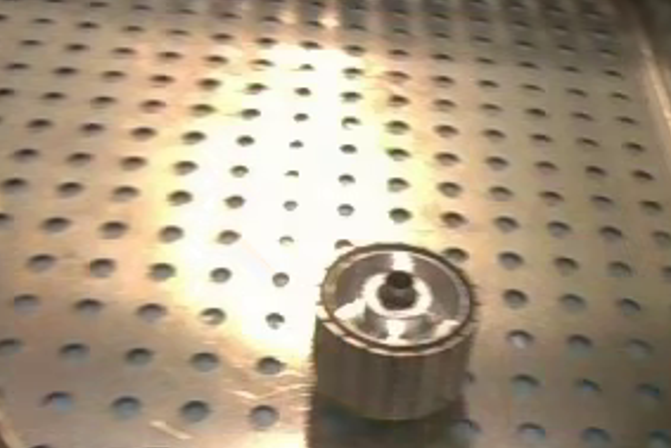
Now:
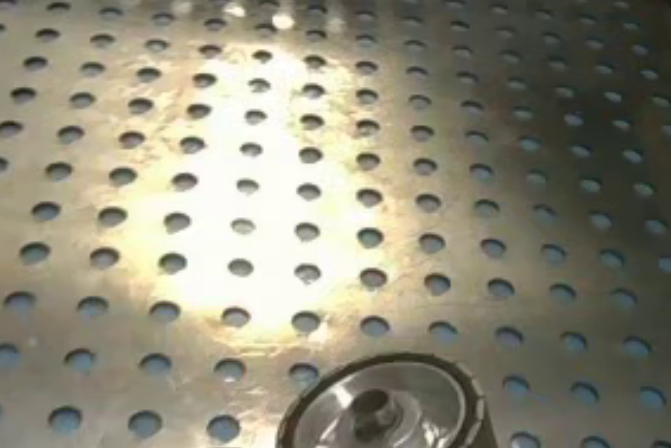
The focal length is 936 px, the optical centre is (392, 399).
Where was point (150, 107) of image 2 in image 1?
[169, 82]
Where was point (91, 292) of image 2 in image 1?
[113, 218]
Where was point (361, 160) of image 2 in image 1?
[343, 122]
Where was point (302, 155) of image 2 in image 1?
[293, 118]
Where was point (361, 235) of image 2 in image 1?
[338, 179]
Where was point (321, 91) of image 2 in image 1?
[316, 71]
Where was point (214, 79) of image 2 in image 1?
[225, 60]
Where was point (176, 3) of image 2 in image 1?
[196, 1]
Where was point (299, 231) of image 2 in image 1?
[286, 175]
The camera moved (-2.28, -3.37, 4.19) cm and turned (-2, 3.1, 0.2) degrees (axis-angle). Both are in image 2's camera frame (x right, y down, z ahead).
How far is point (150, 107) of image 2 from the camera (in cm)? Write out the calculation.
Match in image 1: (169, 82)
Lens distortion: small
With the camera's turn undone = (169, 82) rotated by (2, -3.1, -0.2) degrees = (110, 41)
Disparity in y = 41 - 107 = -66 px
Pixels from centre = 41 - 399 = -358 px
Depth = (focal length * move down - pixels from centre * move ahead) / disparity = (936 * (-3.37) - (-358) * 4.19) / (-66) = (-3154.32 - (-1500.02)) / (-66) = -1654.3 / (-66) = 25.1 cm
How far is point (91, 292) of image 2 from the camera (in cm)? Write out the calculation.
Match in image 1: (113, 218)
Lens distortion: small
With the camera's turn undone = (113, 218) rotated by (2, -3.1, -0.2) degrees = (54, 181)
Disparity in y = 181 - 292 = -111 px
Pixels from centre = 181 - 399 = -218 px
Depth = (focal length * move down - pixels from centre * move ahead) / disparity = (936 * (-3.37) - (-218) * 4.19) / (-111) = (-3154.32 - (-913.42)) / (-111) = -2240.9 / (-111) = 20.2 cm
